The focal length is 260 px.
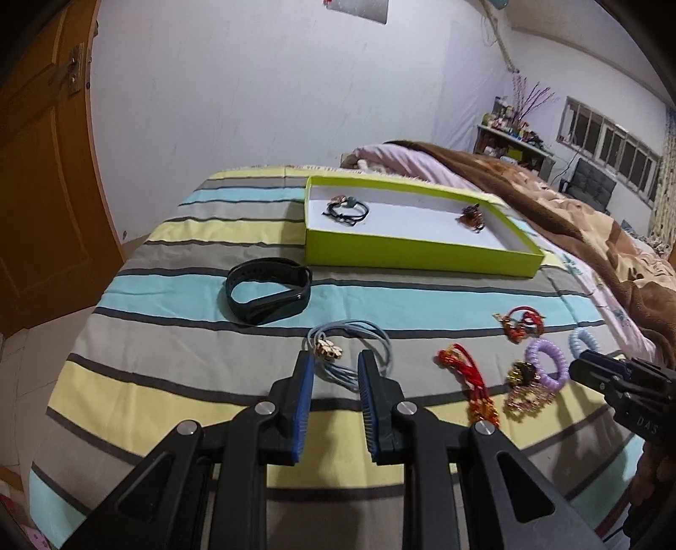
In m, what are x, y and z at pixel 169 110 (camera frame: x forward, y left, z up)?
(0.729, 0.691, 0.755)

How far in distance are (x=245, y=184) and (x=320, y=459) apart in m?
0.373

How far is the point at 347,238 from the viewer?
0.205m

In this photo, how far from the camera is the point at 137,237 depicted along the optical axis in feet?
3.231

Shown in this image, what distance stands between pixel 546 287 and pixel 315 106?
50.98 inches

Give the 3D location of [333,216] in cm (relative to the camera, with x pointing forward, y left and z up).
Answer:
(29.0, 0.0, 8.5)

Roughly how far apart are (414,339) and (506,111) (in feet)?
9.290

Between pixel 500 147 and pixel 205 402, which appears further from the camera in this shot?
pixel 500 147

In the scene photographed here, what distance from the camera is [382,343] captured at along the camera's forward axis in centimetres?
17.0

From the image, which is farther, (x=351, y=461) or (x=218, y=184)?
(x=218, y=184)

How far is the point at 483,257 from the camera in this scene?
0.735ft

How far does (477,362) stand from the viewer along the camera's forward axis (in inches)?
6.42

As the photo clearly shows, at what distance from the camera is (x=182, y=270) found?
201 millimetres

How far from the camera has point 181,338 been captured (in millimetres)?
154

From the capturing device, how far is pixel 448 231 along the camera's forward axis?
30.1 cm

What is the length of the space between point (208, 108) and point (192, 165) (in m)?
0.274

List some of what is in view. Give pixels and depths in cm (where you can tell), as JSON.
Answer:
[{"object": "floor", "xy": [13, 351]}, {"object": "orange door", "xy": [38, 178]}, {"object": "black wristband", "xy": [268, 294]}, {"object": "lime green tray", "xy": [423, 254], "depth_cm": 21.9}, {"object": "black bracelet", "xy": [347, 210]}, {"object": "gold charm", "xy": [328, 350], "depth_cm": 14.8}]

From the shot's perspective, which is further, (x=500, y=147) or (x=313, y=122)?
(x=500, y=147)
